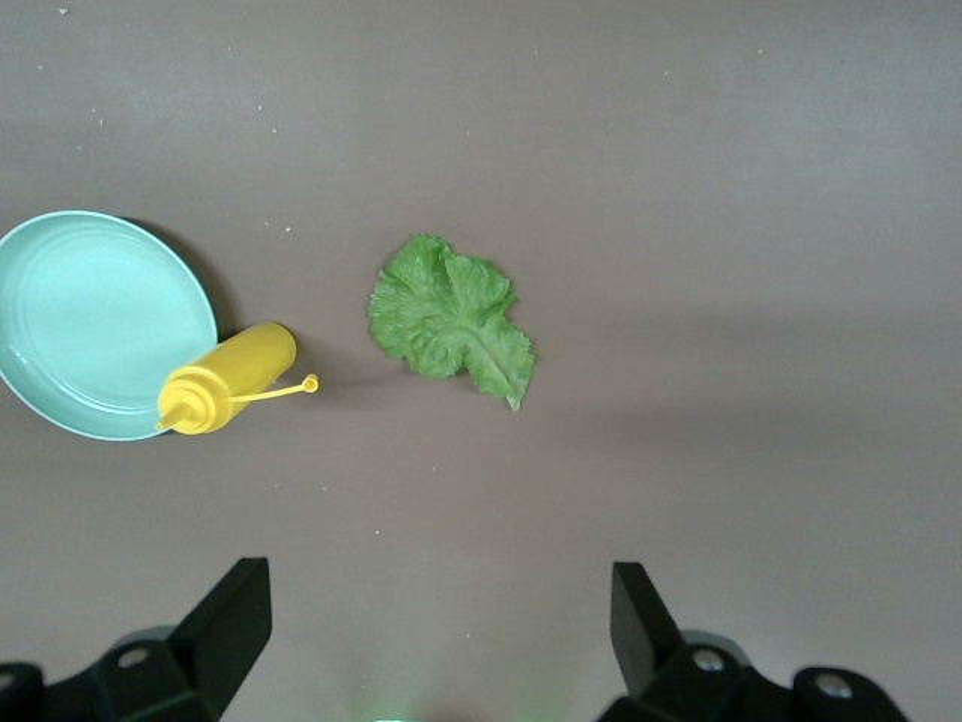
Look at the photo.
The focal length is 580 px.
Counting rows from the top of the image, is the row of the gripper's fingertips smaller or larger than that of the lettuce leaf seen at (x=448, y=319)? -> Larger
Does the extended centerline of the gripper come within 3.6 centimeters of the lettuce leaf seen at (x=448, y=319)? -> No
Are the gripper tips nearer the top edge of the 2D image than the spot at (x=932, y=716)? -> Yes
